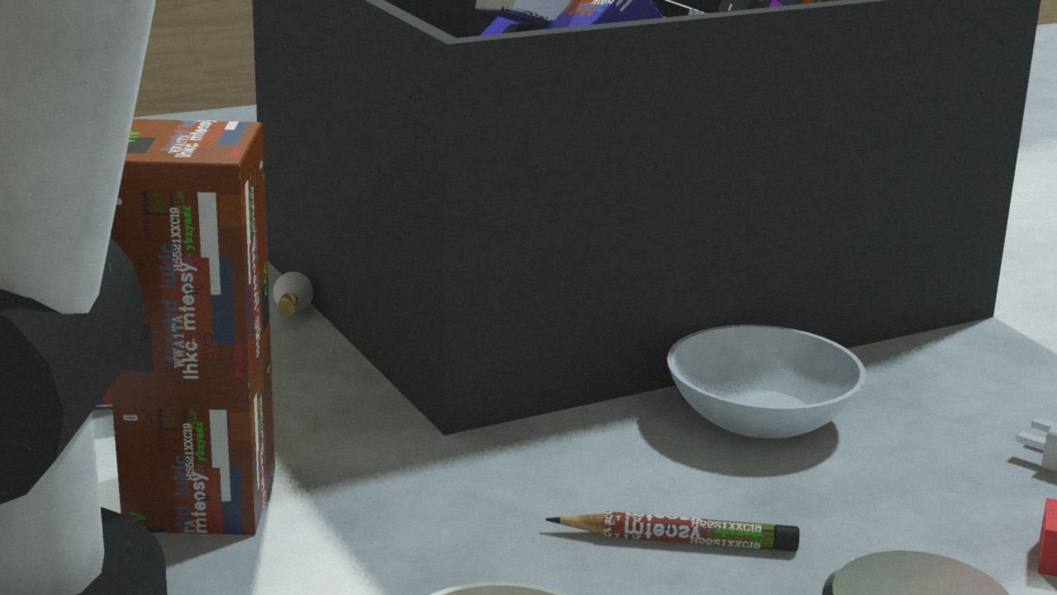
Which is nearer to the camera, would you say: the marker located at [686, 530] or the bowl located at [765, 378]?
The marker
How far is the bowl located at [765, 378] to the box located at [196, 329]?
About 359 millimeters
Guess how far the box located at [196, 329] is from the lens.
About 758 millimeters
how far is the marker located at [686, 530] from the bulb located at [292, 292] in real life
About 349 millimeters
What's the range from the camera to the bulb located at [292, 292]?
About 1037 millimeters
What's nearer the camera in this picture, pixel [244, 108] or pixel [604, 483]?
Pixel [604, 483]
